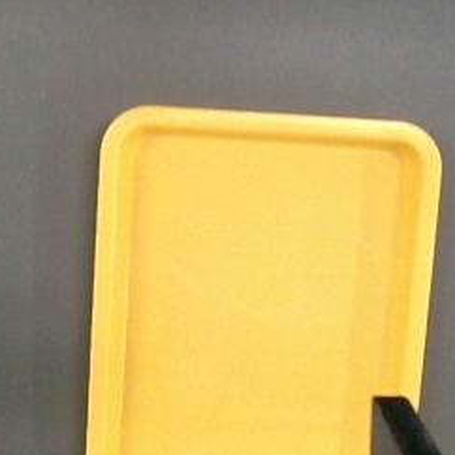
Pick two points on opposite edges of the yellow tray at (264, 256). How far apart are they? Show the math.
True size ≈ 26.6 cm
Edges: (95, 309), (425, 329)
Size in the image = √((425 − 95)² + (329 − 309)²) = 331 px
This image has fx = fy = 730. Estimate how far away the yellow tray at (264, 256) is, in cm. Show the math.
Depth = focal length × true size / size in the image = 730 × 26.6 / 331 = 58.7 cm
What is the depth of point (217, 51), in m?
0.584
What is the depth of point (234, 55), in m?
0.585
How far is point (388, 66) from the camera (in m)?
0.589
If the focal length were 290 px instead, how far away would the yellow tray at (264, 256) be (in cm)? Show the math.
Depth = focal length × true size / size in the image = 290 × 26.6 / 331 = 23.3 cm
